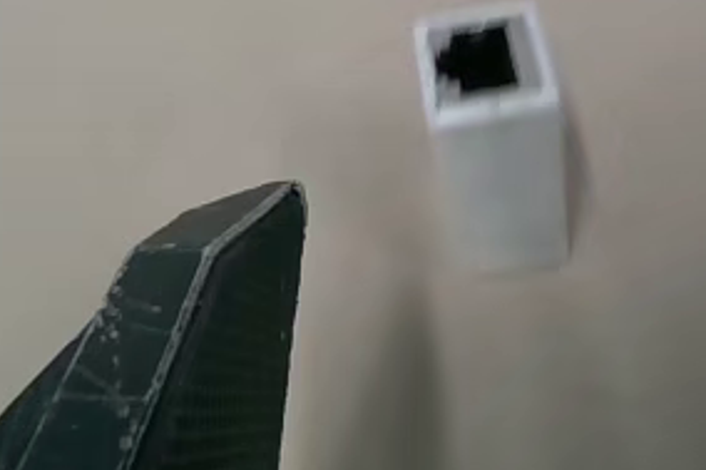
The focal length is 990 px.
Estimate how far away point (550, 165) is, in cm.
11.3
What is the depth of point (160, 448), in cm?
6.2
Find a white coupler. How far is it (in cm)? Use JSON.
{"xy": [495, 128], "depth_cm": 10.7}
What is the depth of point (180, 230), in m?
0.082
